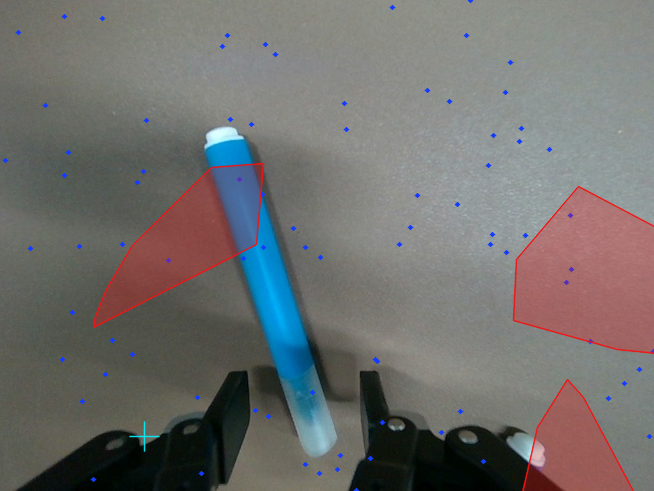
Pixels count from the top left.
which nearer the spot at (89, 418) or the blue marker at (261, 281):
The blue marker at (261, 281)
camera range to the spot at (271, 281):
5.7 inches
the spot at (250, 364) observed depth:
6.5 inches
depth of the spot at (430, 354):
6.4 inches
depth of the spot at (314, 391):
6.2 inches
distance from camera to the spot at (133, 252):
6.3 inches
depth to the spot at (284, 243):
6.2 inches
